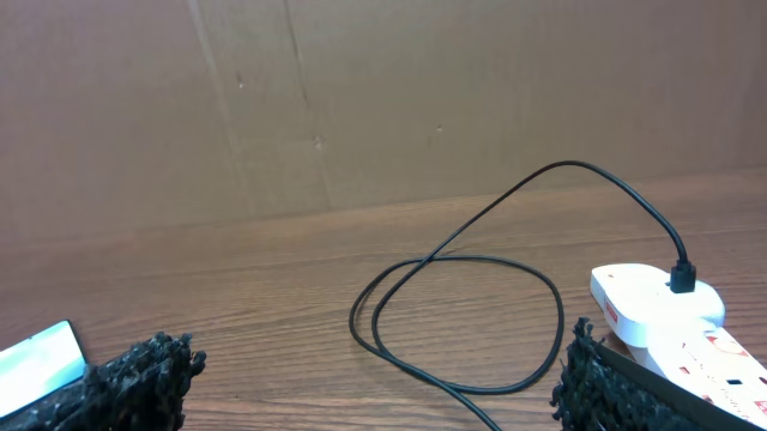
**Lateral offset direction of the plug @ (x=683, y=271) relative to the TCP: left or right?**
right

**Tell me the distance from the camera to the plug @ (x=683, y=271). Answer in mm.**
265

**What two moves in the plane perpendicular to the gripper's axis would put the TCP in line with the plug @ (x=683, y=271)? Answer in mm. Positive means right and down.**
[208, 75]

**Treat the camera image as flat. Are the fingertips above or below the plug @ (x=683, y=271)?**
below

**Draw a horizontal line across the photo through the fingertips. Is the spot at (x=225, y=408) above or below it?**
below

